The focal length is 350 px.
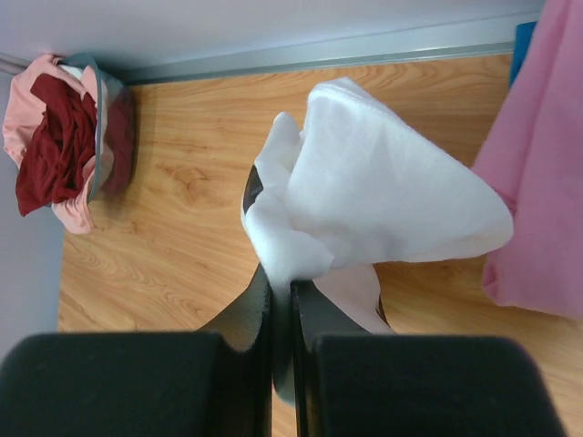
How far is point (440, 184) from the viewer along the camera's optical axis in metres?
0.14

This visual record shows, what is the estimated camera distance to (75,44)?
0.53m

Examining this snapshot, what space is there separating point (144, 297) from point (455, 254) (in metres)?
0.55

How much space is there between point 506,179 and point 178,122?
18.18 inches

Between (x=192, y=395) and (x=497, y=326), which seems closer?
(x=192, y=395)

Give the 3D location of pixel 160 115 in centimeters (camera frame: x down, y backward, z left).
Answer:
(-16.3, -56.2, 20.3)

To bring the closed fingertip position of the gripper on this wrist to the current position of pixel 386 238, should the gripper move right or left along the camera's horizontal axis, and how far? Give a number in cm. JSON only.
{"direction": "right", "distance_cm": 4.1}

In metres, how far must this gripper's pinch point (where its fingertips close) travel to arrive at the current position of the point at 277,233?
0.04

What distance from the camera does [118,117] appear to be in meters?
0.56

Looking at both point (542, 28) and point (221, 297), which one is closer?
point (542, 28)

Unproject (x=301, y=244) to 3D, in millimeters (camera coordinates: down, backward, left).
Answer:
(9, -115, -5)

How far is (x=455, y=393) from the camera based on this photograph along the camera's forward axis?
1.15 inches

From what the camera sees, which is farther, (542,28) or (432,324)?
(432,324)

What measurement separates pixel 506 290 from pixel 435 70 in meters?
0.21

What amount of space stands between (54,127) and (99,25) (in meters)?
0.24

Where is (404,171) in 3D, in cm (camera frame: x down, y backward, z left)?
(-1.8, -13.7, -4.5)

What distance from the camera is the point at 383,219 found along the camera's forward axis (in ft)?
0.46

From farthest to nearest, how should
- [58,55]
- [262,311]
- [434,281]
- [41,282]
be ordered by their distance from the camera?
1. [41,282]
2. [58,55]
3. [434,281]
4. [262,311]

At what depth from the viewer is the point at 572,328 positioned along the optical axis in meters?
0.26

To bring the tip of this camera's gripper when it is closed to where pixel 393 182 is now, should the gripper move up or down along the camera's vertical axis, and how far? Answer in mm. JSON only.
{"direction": "up", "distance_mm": 34}

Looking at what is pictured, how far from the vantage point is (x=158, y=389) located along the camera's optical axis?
30 mm

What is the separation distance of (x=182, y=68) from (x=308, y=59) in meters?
0.23

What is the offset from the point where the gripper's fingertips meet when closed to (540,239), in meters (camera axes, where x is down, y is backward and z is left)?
(-0.008, -0.036, -0.135)

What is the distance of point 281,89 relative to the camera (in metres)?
0.42

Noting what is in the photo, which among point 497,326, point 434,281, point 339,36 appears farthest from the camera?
point 339,36

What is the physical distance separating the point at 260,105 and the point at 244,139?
0.05 metres

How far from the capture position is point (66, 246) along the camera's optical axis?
2.545 ft
